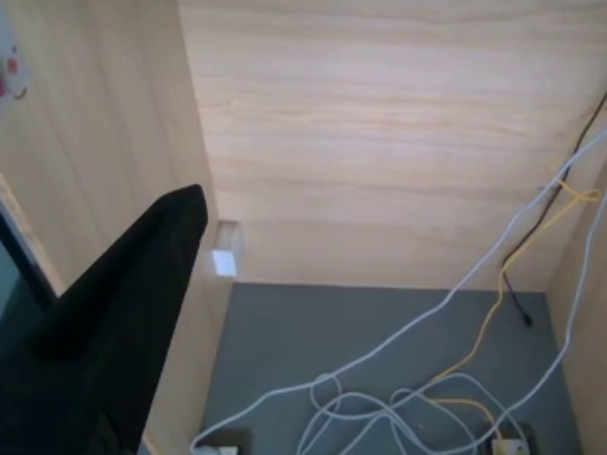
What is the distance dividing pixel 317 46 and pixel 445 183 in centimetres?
38.0

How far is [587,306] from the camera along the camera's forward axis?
3.554 feet

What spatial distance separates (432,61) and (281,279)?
2.147 ft

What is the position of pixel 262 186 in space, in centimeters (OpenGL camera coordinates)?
(-7.4, 7.7, -116.0)

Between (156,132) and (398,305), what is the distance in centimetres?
72.0

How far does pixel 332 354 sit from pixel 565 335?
518 mm

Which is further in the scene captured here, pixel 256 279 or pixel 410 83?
pixel 256 279

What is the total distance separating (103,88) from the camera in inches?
26.63

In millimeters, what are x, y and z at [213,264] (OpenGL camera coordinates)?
(-175, -80, -1201)

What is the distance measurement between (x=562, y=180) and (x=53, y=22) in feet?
2.960

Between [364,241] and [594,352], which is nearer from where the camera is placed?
[594,352]

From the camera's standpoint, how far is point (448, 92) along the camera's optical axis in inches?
37.82

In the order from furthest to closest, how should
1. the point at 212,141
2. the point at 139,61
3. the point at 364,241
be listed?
the point at 364,241, the point at 212,141, the point at 139,61

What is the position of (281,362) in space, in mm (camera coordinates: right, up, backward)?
(-40, -300, -1261)

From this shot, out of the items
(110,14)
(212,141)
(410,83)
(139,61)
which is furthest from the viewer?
(212,141)

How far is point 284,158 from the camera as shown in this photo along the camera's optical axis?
109.9 centimetres

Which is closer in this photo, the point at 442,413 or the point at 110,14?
the point at 110,14

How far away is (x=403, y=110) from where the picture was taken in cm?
99.9

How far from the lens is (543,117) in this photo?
3.204 ft

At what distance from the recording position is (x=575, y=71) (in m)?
0.906

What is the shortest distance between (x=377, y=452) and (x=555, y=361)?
1.460 feet

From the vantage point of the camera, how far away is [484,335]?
125.4 centimetres

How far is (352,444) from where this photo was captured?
113.8cm
